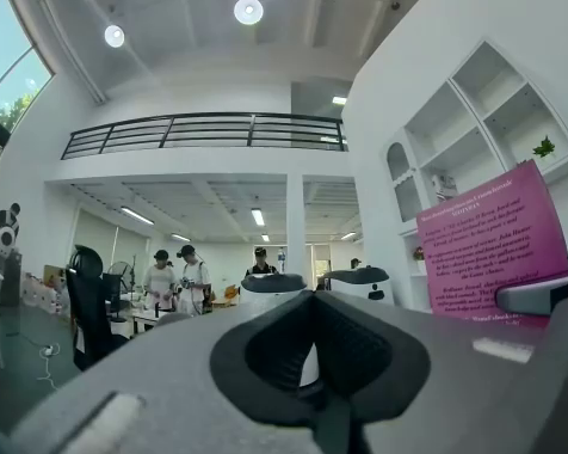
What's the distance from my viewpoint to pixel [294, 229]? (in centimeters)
Maybe 217.2 centimeters.
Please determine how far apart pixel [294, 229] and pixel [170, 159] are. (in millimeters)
I get 2078 millimeters.
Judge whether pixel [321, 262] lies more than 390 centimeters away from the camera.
yes
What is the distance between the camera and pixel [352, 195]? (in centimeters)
The camera is 340.3 centimeters from pixel [352, 195].
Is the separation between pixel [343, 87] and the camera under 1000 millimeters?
no
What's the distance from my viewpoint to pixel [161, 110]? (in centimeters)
The camera is 296.2 centimeters from pixel [161, 110].
